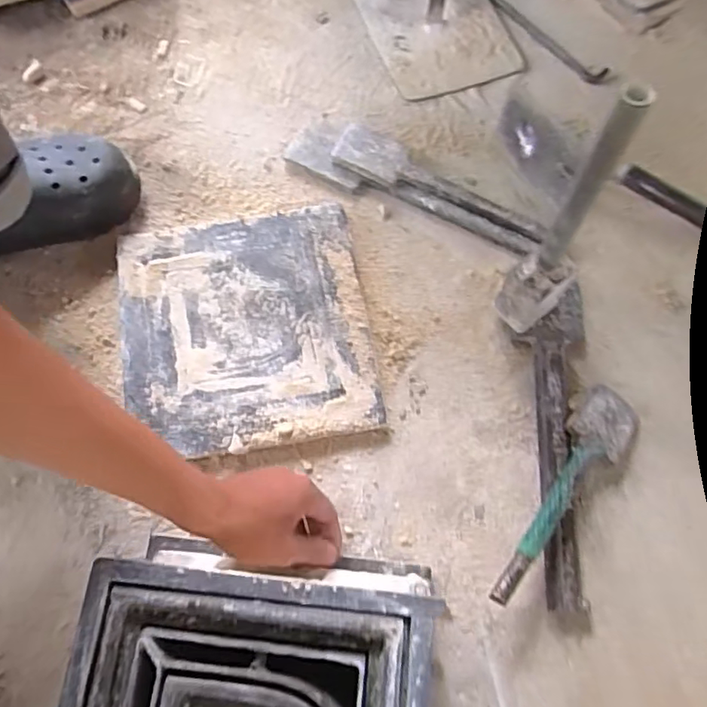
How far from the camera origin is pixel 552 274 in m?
0.493

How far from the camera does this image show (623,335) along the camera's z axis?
576 mm

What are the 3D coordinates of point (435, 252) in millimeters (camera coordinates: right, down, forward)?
(91, -112, 598)

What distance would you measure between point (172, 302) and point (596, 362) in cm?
44.7

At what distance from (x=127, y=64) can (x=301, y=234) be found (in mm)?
343

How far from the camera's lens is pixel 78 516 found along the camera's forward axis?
504 mm

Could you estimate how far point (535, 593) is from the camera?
473 millimetres

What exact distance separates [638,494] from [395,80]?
55.7 cm

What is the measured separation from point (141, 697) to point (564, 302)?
1.659 ft

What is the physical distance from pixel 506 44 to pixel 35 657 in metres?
0.851

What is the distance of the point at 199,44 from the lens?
2.253ft

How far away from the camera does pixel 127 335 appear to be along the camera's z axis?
55.4 centimetres

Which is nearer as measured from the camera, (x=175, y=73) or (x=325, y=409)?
(x=325, y=409)

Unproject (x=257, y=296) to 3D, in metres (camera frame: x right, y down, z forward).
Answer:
(-0.100, -0.059, 0.559)

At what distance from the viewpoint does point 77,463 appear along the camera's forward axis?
1.109ft

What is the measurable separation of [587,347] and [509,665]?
12.40 inches

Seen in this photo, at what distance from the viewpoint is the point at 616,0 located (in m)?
0.731

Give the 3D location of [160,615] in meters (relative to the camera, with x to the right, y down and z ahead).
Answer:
(-0.129, 0.175, 0.359)

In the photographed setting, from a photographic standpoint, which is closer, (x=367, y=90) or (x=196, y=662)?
(x=196, y=662)

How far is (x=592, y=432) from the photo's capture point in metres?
0.507

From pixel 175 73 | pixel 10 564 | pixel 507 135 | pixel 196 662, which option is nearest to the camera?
pixel 196 662

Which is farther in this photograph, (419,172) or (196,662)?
(419,172)

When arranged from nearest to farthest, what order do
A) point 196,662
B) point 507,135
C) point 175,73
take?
point 196,662 < point 507,135 < point 175,73
